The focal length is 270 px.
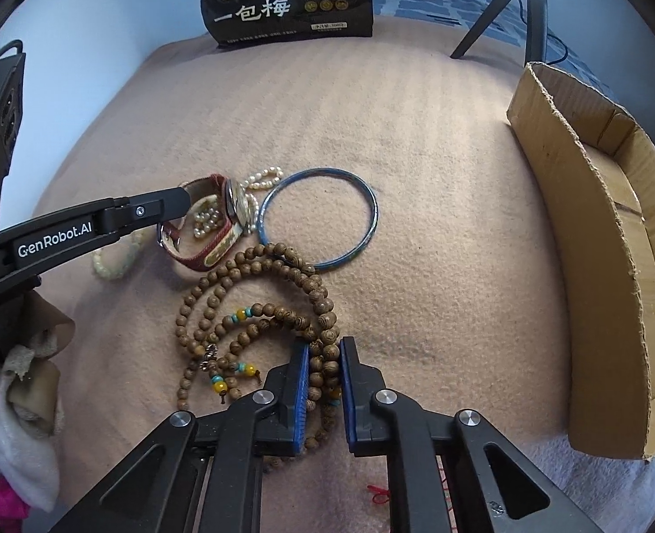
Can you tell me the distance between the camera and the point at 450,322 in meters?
0.121

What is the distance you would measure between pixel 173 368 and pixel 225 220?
0.091 m

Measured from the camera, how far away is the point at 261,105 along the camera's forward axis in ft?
0.685

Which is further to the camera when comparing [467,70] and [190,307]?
[467,70]

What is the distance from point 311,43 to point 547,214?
326 millimetres

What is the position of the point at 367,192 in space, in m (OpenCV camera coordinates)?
(0.024, -0.044, 0.156)

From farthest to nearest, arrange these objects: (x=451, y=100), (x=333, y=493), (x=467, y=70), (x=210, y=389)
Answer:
(x=467, y=70)
(x=451, y=100)
(x=210, y=389)
(x=333, y=493)

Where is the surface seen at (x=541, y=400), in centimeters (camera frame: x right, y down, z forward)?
(11.3, 6.9, 9.7)

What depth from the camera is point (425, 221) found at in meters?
0.144

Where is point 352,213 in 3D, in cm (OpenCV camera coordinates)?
(1.4, -3.0, 15.1)

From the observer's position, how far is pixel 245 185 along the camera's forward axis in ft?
0.558

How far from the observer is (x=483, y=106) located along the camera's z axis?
0.603ft

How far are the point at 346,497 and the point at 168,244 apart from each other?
0.542 feet

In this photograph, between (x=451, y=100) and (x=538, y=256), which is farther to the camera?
(x=451, y=100)

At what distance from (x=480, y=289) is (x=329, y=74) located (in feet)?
0.771

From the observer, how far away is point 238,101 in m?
0.218

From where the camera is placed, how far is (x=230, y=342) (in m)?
0.131

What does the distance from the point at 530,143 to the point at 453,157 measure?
0.213 ft

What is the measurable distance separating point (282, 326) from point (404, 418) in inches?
3.15

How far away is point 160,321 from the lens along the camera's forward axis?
0.461ft

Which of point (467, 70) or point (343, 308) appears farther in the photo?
point (467, 70)

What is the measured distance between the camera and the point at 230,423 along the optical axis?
61 mm

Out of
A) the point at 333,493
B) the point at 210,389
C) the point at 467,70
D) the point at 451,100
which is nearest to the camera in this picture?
the point at 333,493
